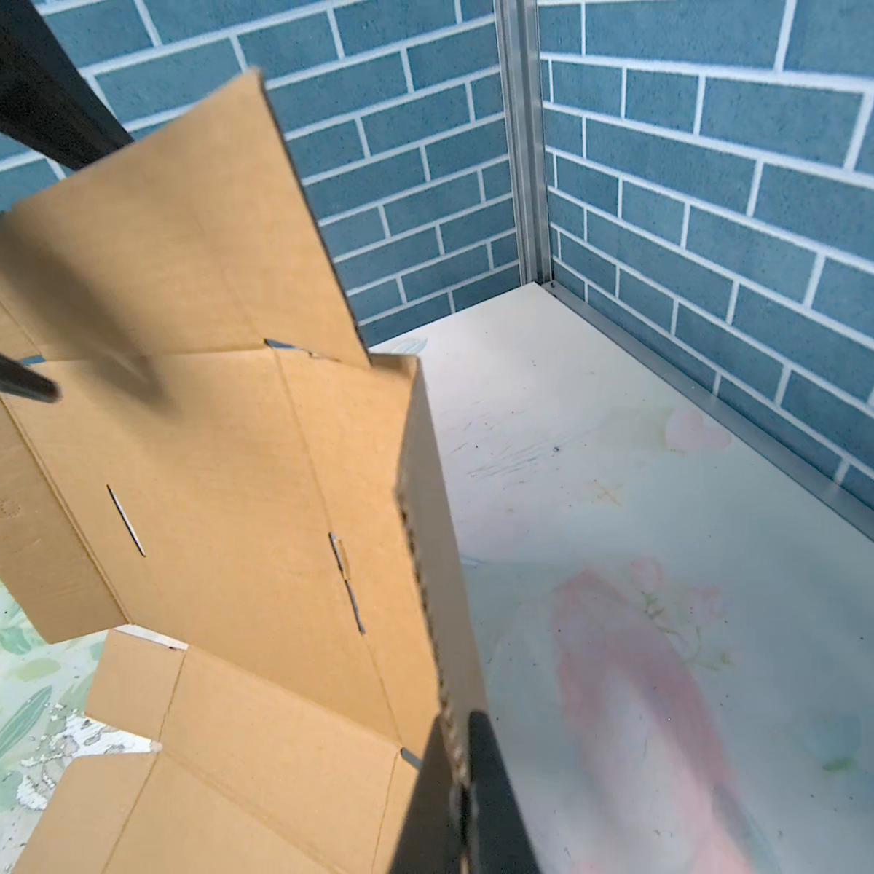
the box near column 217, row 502 gripper-relative location: left by 0.073 m / up by 0.005 m / forward by 0.072 m
